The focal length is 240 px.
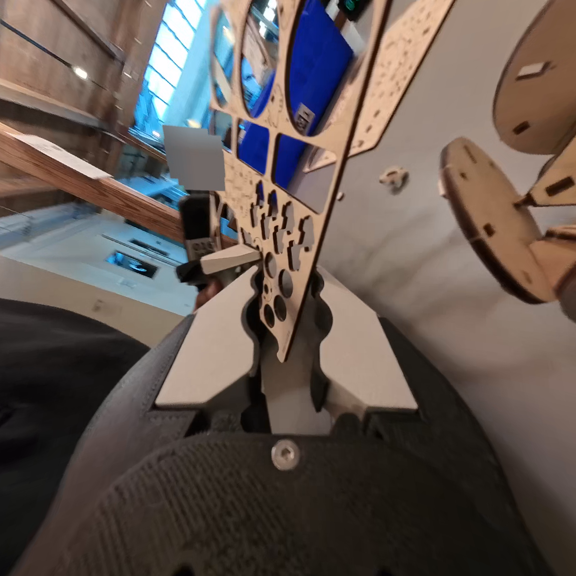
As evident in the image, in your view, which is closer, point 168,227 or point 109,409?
point 109,409

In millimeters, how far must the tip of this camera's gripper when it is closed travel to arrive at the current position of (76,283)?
4553

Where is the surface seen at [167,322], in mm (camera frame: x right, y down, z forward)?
(-2000, 565, 4012)

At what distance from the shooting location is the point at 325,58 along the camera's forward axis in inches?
15.30

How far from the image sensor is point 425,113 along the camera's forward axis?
0.593ft

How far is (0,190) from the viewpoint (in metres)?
3.19

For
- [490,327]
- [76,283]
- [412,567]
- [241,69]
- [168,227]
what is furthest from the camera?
[76,283]

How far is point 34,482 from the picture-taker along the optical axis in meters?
0.14

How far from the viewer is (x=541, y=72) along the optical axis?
6.4cm

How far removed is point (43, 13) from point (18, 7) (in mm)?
407

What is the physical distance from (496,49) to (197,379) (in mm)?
241

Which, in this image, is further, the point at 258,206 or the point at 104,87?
the point at 104,87

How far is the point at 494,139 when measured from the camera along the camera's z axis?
0.404ft

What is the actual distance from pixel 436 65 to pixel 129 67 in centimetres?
685.0

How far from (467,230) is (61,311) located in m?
0.43

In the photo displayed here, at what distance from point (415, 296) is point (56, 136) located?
608.9 centimetres

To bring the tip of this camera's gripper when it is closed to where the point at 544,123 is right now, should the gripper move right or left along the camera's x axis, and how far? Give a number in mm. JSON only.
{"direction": "right", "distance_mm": 78}

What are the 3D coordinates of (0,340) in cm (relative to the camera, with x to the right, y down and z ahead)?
(-28.2, 5.1, 23.7)

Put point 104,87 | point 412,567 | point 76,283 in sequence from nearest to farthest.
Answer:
point 412,567, point 76,283, point 104,87

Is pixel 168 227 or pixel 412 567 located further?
pixel 168 227

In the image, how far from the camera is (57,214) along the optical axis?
13.840 feet

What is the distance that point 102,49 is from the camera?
4.26m

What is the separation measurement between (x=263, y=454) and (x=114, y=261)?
5.37 meters

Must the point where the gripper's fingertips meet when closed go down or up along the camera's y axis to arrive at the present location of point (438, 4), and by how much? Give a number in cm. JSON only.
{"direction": "up", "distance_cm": 24.5}

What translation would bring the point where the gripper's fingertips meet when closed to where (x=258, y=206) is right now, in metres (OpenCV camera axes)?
(-0.020, -0.039, 0.007)

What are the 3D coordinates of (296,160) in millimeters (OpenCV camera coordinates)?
(16, -233, 439)

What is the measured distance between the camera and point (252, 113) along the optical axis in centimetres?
41.6
